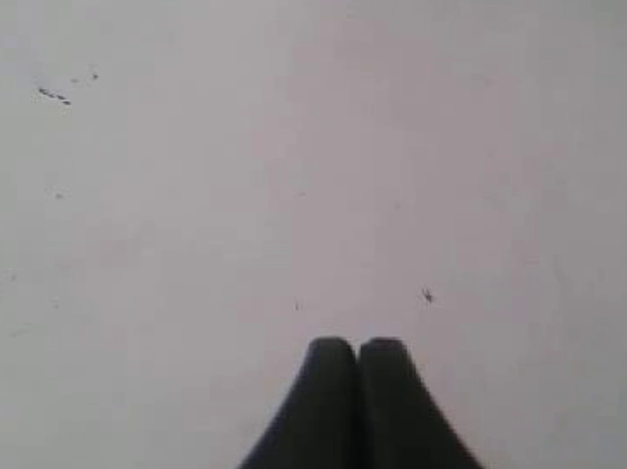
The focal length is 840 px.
The distance between the lens and point (x=512, y=26) is 0.344 m.
In camera coordinates, point (x=311, y=172) has a depth of 0.283 m.
Straight-line distance, point (x=512, y=26) to point (x=121, y=117): 0.164 m.
